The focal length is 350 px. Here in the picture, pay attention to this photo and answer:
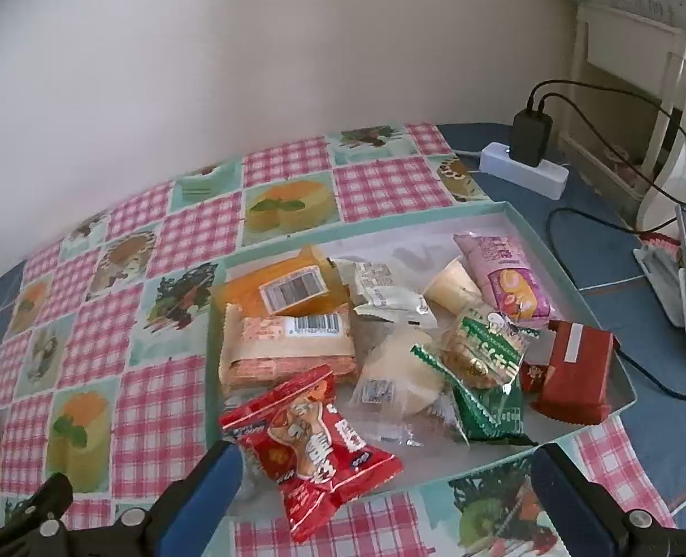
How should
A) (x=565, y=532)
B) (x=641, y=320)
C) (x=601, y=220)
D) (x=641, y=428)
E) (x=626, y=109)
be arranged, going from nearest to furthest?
(x=565, y=532)
(x=641, y=428)
(x=641, y=320)
(x=601, y=220)
(x=626, y=109)

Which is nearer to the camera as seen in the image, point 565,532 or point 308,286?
point 565,532

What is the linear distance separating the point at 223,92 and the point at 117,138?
20.3 centimetres

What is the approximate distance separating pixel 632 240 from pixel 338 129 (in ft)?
1.51

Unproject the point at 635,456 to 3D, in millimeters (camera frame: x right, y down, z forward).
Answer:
(214, 121, 161)

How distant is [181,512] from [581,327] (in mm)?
243

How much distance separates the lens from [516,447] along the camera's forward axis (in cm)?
18.7

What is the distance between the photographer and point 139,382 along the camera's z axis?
0.906 ft

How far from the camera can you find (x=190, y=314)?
32.3 centimetres

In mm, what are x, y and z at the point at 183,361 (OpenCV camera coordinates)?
(-146, 69, 284)

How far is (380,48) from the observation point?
0.45 metres

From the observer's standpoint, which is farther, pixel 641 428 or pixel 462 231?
pixel 462 231

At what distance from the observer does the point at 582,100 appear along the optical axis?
0.45 meters

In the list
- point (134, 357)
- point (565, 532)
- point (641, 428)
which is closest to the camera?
point (565, 532)

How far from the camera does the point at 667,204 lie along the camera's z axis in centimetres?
29.0

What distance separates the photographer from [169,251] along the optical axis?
40.3cm

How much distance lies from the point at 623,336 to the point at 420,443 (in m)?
0.21

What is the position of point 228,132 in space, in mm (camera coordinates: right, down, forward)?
(-189, -244, 516)

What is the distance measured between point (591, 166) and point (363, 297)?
0.48 meters

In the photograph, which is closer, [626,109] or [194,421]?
[194,421]

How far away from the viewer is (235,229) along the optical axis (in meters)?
0.41

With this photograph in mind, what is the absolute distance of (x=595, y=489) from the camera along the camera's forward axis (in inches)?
2.23

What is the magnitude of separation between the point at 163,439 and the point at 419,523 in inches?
8.18
